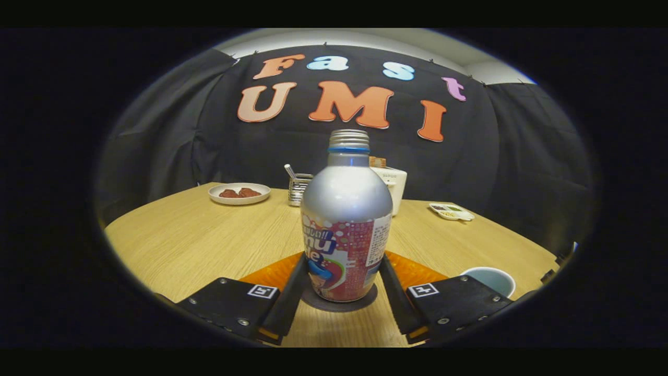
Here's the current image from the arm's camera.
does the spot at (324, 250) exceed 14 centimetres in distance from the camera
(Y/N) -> N.
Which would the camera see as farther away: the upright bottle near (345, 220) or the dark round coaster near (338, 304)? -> The dark round coaster.
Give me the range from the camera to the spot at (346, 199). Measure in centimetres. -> ~9.5 centimetres.
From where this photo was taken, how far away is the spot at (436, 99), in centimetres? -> ~54.9 centimetres.
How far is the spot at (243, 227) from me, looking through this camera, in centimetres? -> ~28.8 centimetres.
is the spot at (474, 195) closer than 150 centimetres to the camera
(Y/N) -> Y.
